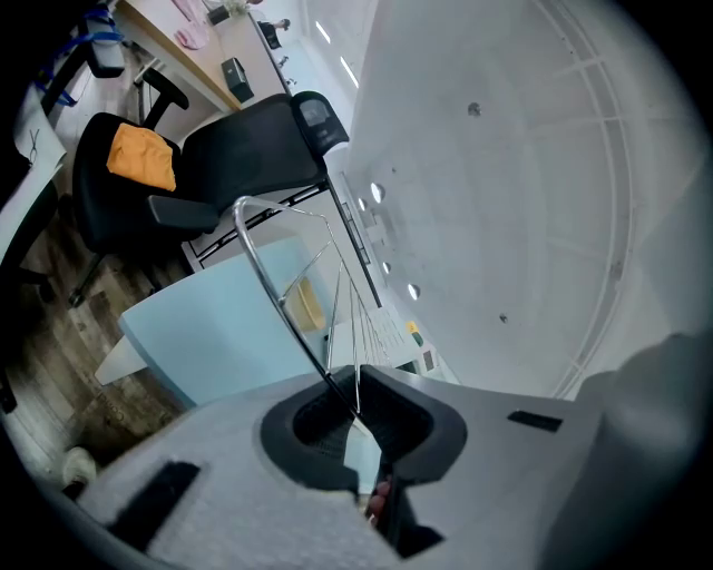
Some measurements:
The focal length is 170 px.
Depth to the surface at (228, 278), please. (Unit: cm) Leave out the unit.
25.2

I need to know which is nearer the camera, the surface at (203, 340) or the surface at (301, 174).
surface at (203, 340)

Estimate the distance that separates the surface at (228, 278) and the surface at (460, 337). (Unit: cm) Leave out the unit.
508.6

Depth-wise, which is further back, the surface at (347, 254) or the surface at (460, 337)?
surface at (460, 337)

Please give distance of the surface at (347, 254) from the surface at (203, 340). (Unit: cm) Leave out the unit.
77.5

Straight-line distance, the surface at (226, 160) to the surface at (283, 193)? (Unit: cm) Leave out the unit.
30.4

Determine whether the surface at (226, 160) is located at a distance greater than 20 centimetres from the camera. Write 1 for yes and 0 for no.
1

